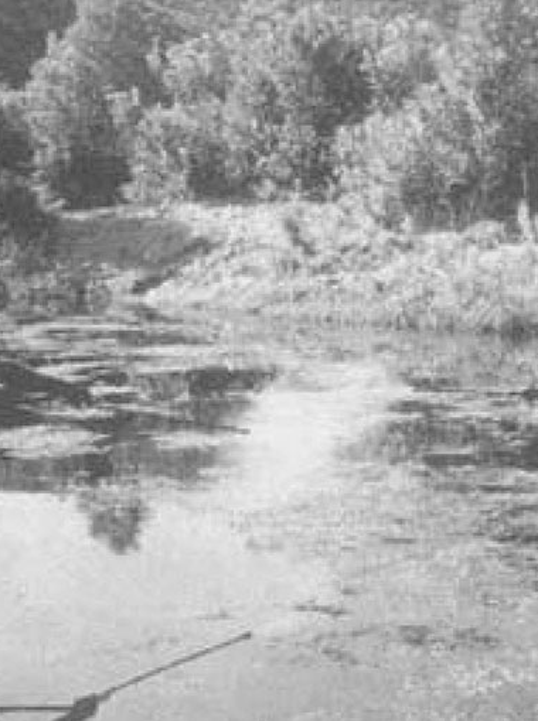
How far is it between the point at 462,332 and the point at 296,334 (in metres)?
2.36

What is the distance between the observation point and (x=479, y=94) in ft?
88.5

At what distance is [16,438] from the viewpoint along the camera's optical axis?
42.1ft

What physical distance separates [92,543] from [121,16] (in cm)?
5491

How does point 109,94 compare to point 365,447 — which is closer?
point 365,447

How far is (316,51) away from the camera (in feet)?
110

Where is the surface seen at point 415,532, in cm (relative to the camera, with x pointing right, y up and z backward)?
(90, -106, -939)

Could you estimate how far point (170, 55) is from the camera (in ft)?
131

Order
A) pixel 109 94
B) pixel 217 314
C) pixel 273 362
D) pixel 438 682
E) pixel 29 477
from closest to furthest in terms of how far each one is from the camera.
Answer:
pixel 438 682 → pixel 29 477 → pixel 273 362 → pixel 217 314 → pixel 109 94

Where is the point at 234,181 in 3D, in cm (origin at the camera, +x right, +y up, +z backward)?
(-77, 395, -3371)

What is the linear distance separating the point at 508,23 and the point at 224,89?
13137 millimetres

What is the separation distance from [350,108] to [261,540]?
986 inches

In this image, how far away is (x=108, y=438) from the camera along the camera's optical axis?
509 inches

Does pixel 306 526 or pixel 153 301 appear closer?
pixel 306 526

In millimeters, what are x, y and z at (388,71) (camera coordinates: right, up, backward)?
(2516, 6094, -32302)

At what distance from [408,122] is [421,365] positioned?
1088 cm

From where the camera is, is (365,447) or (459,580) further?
(365,447)

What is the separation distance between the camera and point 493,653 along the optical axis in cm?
691

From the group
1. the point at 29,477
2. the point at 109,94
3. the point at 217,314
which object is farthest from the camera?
the point at 109,94

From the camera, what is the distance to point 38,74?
38956mm

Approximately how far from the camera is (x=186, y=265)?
29293 mm

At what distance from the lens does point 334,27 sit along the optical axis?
3401 centimetres

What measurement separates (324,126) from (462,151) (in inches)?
257
